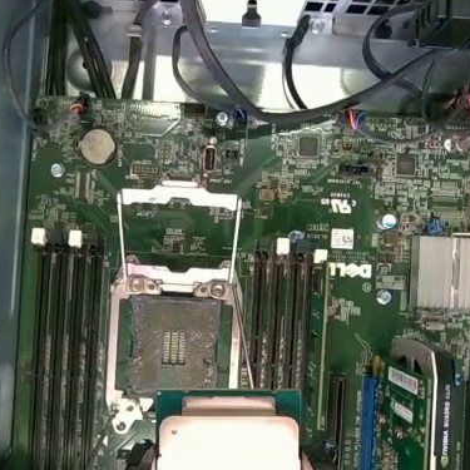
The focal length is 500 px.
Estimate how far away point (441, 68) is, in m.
0.29
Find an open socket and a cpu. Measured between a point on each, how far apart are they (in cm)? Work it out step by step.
Open socket: pixel (176, 344), depth ~ 28.7 cm
Cpu: pixel (227, 468), depth ~ 14.8 cm
Gap across the image ~ 2.5 cm
Depth gap = 28.7 - 14.8 = 13.9 cm
Distance = sqrt(gap across the image**2 + depth gap**2) = sqrt(2.5**2 + 13.9**2) = 14.1 cm
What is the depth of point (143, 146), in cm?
29.2
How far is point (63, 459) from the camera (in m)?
0.28
